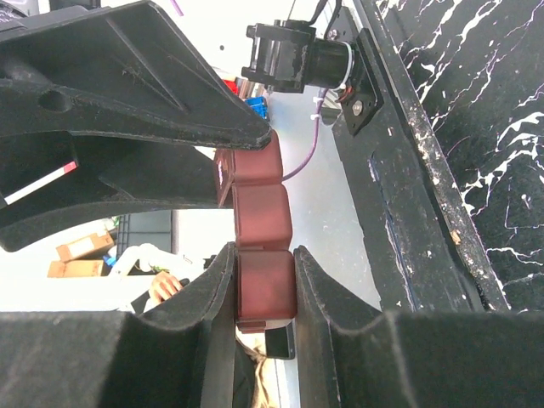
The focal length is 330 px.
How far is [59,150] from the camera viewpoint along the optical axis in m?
0.163

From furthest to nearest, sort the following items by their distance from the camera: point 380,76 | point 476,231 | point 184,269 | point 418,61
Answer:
point 184,269
point 380,76
point 418,61
point 476,231

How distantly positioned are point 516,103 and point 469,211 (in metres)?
0.090

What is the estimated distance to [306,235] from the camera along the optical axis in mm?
606

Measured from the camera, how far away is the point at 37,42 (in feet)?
0.407

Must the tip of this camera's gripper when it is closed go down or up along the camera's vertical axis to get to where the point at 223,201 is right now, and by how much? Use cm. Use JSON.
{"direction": "up", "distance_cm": 2.2}

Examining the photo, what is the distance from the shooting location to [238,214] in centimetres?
13.1

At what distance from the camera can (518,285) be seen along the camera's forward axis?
0.798 ft

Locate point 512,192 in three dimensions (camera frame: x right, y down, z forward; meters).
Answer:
(0.182, -0.011, 0.250)

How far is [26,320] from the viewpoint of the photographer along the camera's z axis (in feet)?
0.111

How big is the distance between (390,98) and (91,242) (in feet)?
7.634

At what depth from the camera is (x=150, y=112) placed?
0.127 m

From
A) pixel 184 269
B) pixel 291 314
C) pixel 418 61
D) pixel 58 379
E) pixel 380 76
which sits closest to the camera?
pixel 58 379

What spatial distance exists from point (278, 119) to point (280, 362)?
0.542m

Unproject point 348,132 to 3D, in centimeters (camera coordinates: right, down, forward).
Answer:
(10.9, -10.7, 47.6)

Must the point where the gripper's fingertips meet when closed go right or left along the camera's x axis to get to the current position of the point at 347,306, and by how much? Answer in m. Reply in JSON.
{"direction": "right", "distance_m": 0.019}

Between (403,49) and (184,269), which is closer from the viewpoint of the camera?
(403,49)

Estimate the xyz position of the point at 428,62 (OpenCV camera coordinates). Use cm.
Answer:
(15.8, -14.6, 33.3)

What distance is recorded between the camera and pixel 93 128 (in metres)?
0.123

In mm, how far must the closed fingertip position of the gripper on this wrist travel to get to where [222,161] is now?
49

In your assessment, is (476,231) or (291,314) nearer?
(291,314)

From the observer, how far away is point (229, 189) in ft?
0.485

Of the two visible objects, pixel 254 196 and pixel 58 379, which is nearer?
pixel 58 379

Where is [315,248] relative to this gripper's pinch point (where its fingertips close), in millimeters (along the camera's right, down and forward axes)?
(75, 50, 420)

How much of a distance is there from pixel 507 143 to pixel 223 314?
0.269m

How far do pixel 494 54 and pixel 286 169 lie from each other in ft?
1.544

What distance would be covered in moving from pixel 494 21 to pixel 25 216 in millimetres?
351
